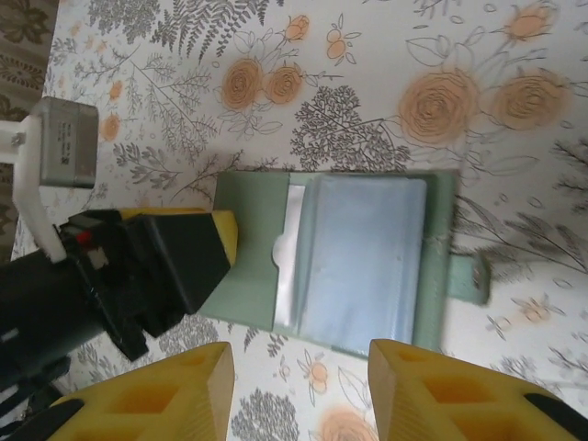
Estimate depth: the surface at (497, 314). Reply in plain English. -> Around 6.6 inches.
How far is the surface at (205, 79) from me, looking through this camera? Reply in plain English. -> It's about 11.5 inches away.
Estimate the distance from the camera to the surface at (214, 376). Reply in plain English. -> Approximately 2.9 inches.
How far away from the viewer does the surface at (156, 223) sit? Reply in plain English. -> Somewhere near 7.2 inches.
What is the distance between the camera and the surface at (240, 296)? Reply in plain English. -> Maybe 9.9 inches.
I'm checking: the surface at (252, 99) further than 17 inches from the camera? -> No.
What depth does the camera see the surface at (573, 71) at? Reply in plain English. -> Its depth is about 6.3 inches.
